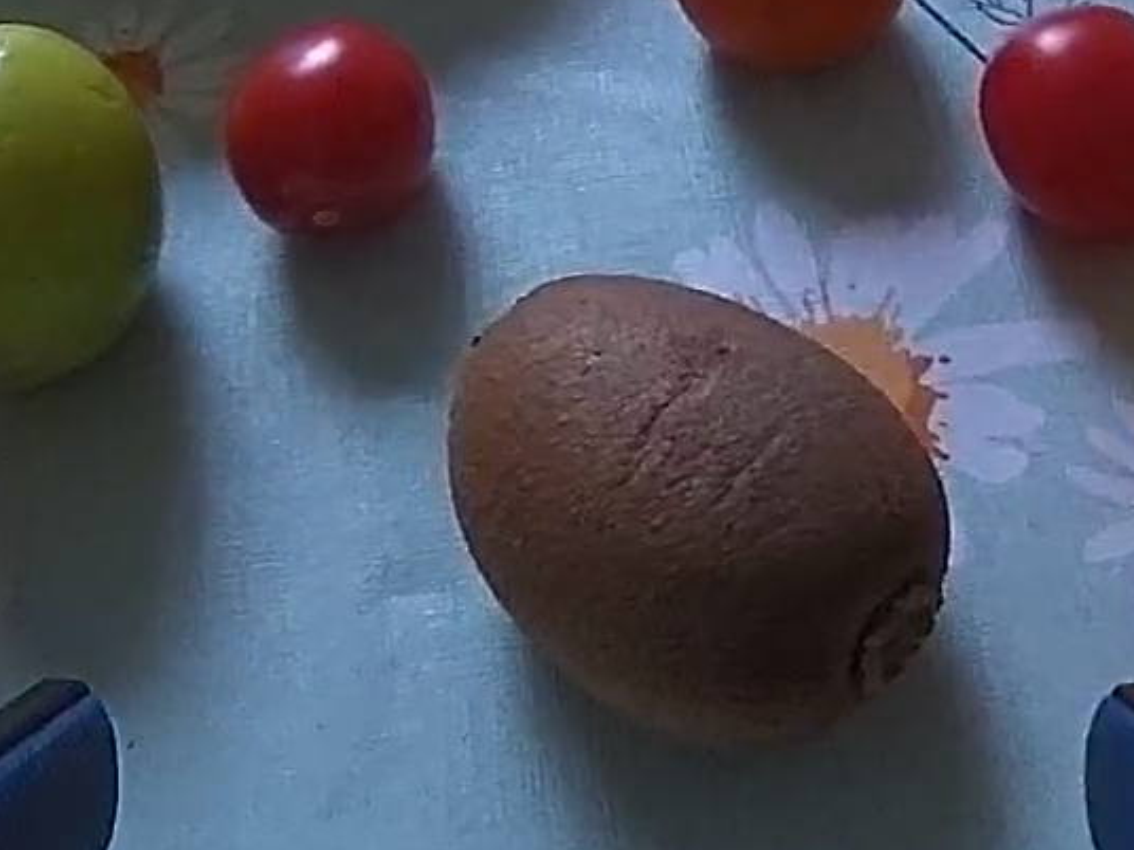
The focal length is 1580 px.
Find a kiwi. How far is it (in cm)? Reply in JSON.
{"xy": [701, 508], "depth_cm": 17.3}
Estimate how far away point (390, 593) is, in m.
0.21
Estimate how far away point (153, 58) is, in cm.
26.7
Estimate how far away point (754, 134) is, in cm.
24.3
